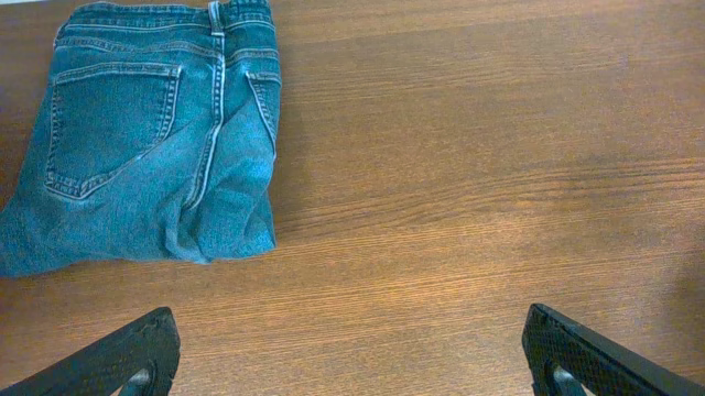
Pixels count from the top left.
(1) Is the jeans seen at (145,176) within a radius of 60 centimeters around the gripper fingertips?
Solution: yes
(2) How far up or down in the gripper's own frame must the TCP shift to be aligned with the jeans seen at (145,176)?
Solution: 4.5 centimeters down
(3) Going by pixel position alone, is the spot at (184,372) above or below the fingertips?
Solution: below
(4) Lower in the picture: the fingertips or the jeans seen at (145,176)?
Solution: the fingertips
